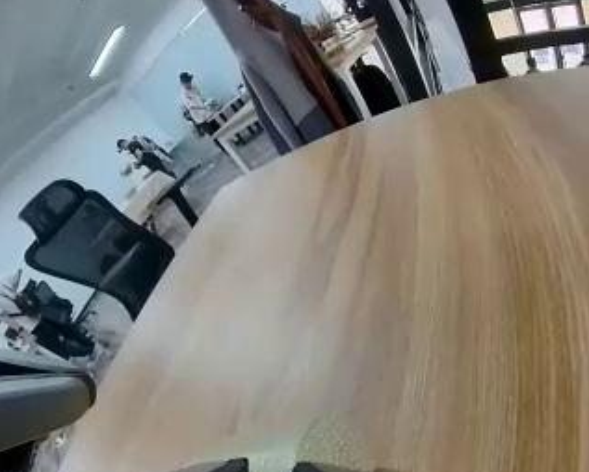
The photo places the point at (12, 279) at a depth of 199.4 centimetres.
From the viewpoint of this photo, the point at (103, 214) is 114.6 centimetres away.
Measured point to point, the point at (134, 435) and the point at (160, 114) are 574.5 centimetres apart.
From the viewpoint of this photo, the point at (231, 95) is 466.0 centimetres away.
The depth of the point at (160, 114) is 489.9 centimetres.
The estimated depth of the point at (285, 203) from the camera is 43.8 centimetres.
Of the point at (134, 435) and the point at (480, 407), the one farther from the camera is the point at (134, 435).
